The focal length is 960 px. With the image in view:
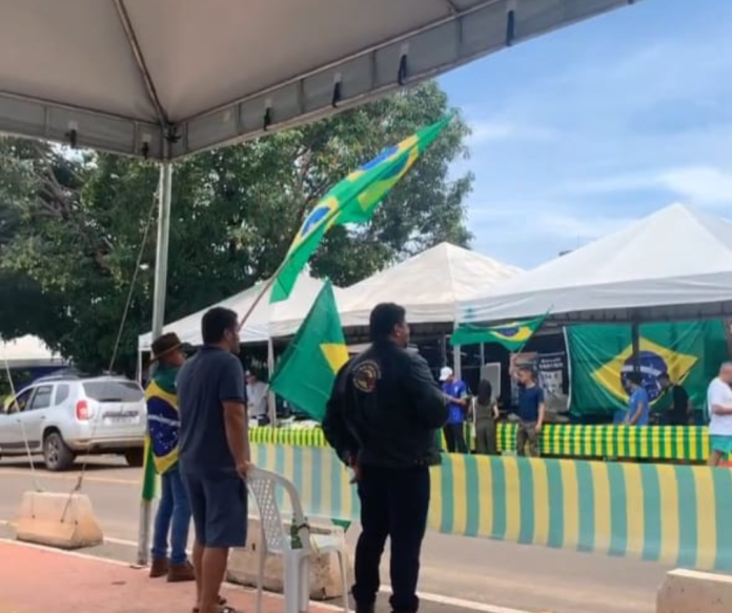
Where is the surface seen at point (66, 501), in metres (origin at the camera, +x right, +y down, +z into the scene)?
(-2.73, 1.78, 8.77)

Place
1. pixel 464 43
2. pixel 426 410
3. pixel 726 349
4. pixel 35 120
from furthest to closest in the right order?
pixel 726 349 > pixel 35 120 > pixel 464 43 > pixel 426 410

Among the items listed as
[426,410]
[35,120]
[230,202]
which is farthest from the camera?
[230,202]

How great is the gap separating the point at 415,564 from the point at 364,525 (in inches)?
15.9

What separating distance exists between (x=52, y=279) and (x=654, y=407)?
52.7ft

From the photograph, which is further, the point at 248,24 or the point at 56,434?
the point at 56,434

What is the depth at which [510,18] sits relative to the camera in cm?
565

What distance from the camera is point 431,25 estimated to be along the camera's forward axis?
6152mm

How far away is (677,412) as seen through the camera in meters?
15.7

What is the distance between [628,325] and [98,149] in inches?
486

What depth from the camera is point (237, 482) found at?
5.27 m

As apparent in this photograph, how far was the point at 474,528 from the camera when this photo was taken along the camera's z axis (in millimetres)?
6664

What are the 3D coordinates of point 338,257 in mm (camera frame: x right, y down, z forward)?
(-773, -1372, 26656)

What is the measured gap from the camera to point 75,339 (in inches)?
1063

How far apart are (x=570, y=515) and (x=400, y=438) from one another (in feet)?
5.76

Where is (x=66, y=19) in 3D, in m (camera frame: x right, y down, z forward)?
(-2.10, -2.02, 6.75)

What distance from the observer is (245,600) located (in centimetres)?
639

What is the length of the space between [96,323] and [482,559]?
1955 centimetres

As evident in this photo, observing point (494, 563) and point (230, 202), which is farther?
point (230, 202)

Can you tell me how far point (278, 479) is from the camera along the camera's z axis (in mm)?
4996

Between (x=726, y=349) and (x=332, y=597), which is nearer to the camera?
(x=332, y=597)

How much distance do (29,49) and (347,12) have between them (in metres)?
2.32

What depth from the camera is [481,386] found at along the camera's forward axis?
51.2 feet
